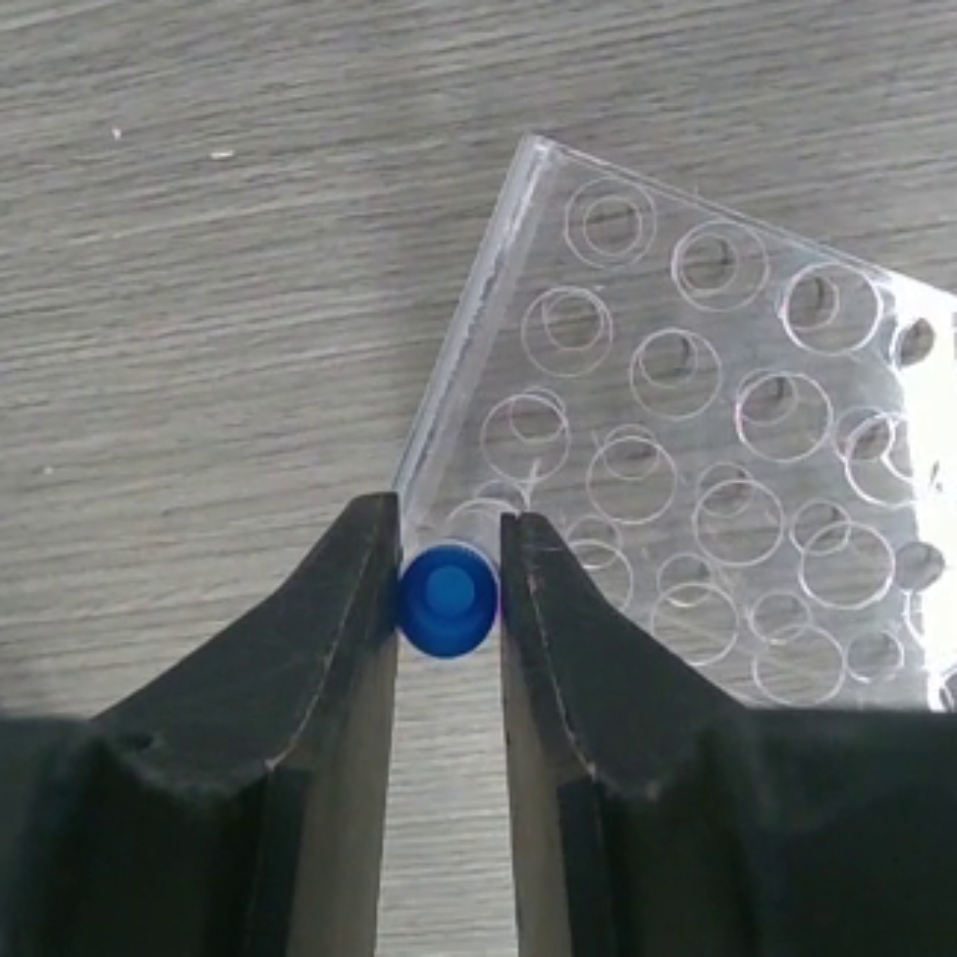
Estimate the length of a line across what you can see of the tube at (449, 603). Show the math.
Actual size: about 1.3 cm
Edge pixels: (449, 546), (449, 658)
Size in the image = 658 - 546 = 112 px
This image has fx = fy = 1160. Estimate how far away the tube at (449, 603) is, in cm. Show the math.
Distance from the camera = focal length * actual size / size in the image = 1160 * 1.3 / 112 = 13.5 cm
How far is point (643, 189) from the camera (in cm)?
21.5
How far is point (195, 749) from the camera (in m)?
0.073
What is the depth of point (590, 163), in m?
0.216
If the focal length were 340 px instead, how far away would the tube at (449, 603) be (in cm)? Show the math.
Distance from the camera = focal length * actual size / size in the image = 340 * 1.3 / 112 = 3.9 cm
